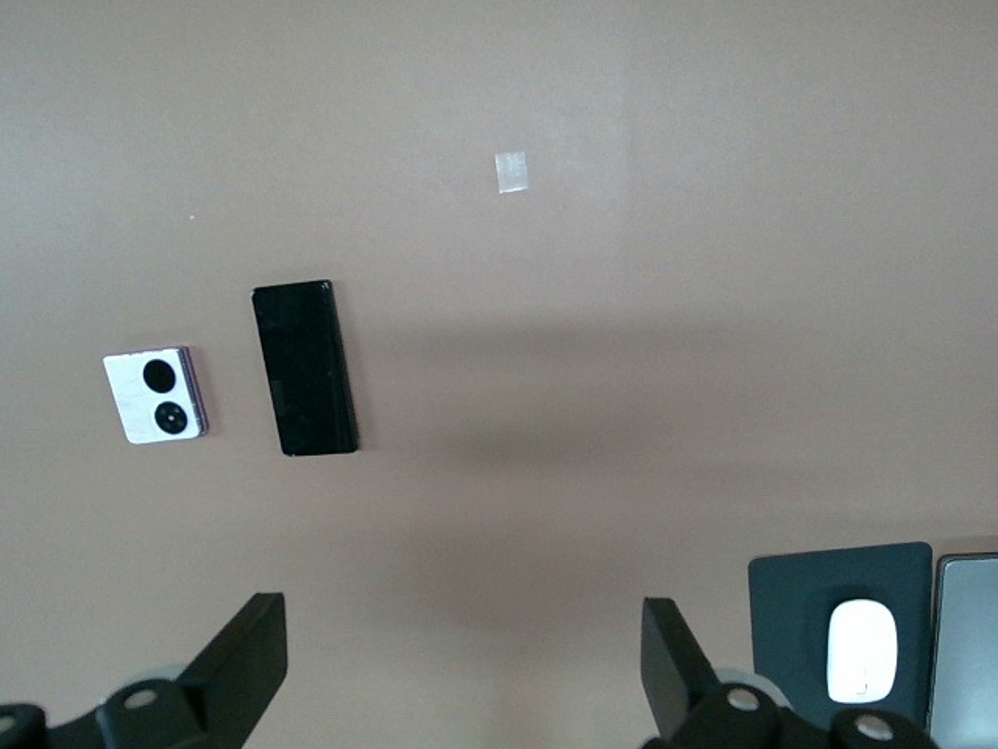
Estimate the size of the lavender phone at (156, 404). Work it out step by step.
True size ~ 8.5 cm
Opposite edges: (144, 352), (166, 441)
Size in the image = sqrt((166 - 144)**2 + (441 - 352)**2) = 92 px
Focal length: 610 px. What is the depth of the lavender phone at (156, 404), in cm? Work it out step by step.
Depth = focal length * true size / size in the image = 610 * 8.5 / 92 = 56.4 cm
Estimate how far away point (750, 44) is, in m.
0.45
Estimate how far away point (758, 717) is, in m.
0.10
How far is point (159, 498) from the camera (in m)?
0.59
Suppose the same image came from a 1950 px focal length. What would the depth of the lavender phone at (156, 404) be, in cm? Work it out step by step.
Depth = focal length * true size / size in the image = 1950 * 8.5 / 92 = 180.2 cm
